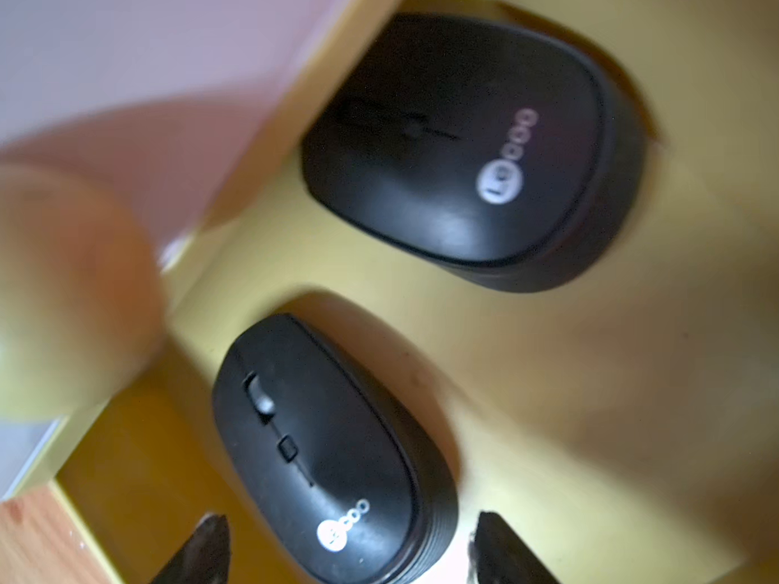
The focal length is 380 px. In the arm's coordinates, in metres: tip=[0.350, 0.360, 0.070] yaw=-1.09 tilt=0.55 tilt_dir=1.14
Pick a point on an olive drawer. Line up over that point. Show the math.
Olive drawer: pixel (585, 372)
Where the gripper would land: (383, 498)
Error right in the picture ≈ 0.058 m
Error up in the picture ≈ 0.036 m
Picture right, in the arm's axes = (cos(yaw), sin(yaw)) = (cos(-1.09), sin(-1.09)) = (0.462, -0.887)
Picture up, in the arm's axes = (-sin(yaw), cos(yaw)) = (0.887, 0.462)
Move = error right × picture right + error up × picture up = 0.058 × (0.462, -0.887) + 0.036 × (0.887, 0.462) = (0.059, -0.035) m
Target = tip + move = (0.350, 0.360) + (0.059, -0.035) = (0.409, 0.325) m
Length of the move = √(0.059² + (-0.035)²) = 0.069 m
Lined up before moving (within 0.02 m)? 0.069 ≥ 0.02, so no
